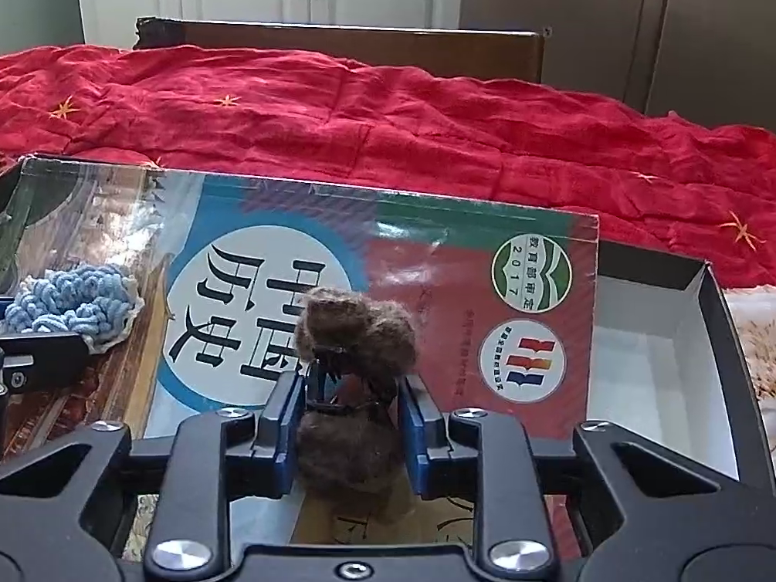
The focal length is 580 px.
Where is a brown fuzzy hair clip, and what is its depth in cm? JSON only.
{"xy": [358, 342], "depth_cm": 13.1}
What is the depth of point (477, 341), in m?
0.190
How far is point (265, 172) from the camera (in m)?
0.317
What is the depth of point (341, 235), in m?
0.213
